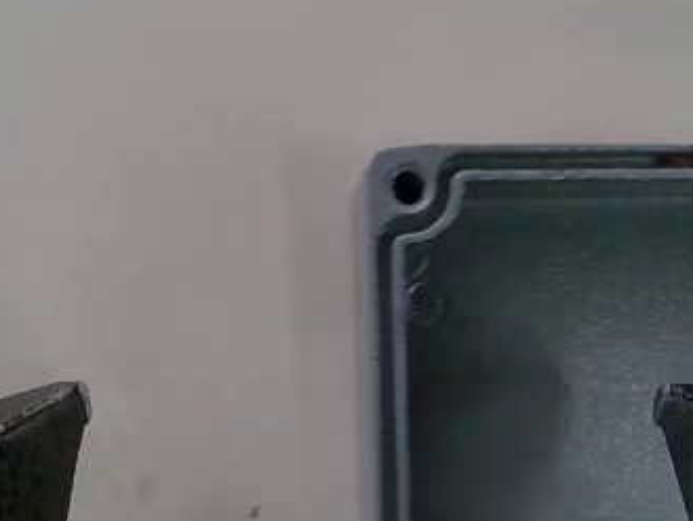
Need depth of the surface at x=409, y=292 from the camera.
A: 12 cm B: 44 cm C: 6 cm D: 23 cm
A
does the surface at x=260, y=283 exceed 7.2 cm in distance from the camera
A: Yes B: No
A
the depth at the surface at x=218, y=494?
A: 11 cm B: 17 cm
A
